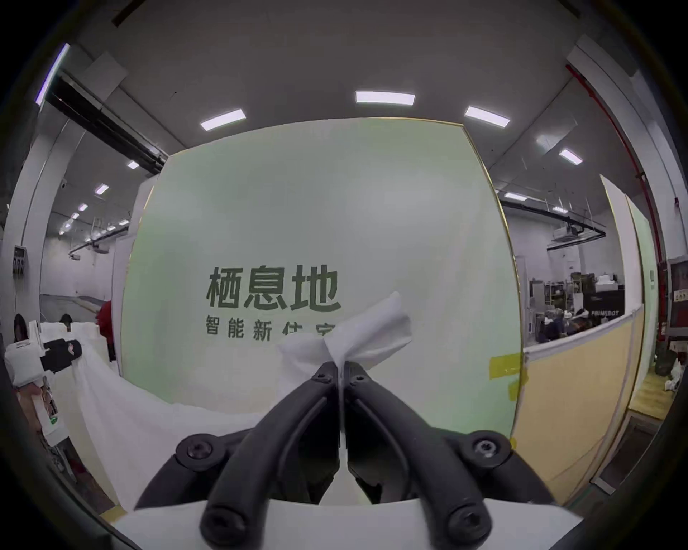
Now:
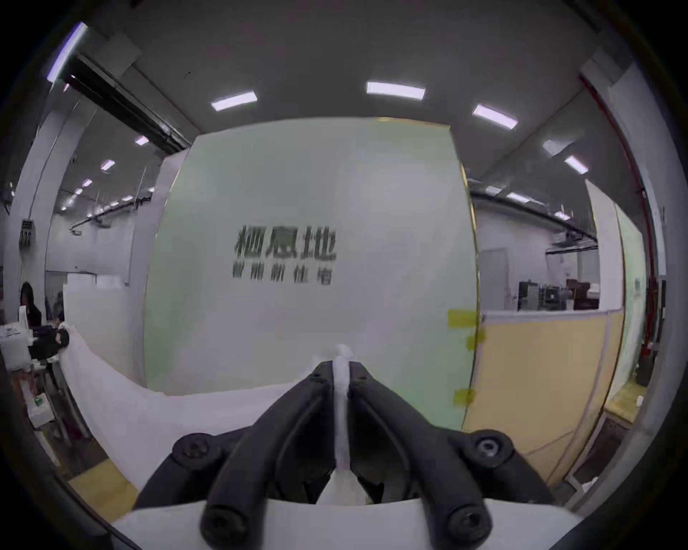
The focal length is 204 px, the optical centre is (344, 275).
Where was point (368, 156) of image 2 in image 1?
[372, 161]
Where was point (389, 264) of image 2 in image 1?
[414, 308]
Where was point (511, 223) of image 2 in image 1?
[512, 224]
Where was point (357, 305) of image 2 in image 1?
[375, 368]
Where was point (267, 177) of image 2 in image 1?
[243, 197]
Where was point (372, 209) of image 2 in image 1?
[385, 231]
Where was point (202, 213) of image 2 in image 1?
[171, 247]
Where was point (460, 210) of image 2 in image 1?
[490, 219]
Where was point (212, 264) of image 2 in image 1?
[184, 314]
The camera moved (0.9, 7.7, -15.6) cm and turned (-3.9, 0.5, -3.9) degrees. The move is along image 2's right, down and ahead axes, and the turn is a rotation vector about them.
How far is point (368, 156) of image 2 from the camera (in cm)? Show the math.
Same point in image 1: (372, 161)
Lens distortion: too large to triangulate
Estimated depth ~ 60.6 cm
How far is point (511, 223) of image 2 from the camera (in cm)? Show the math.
Same point in image 1: (512, 224)
Lens distortion: too large to triangulate
Estimated depth ~ 434.1 cm
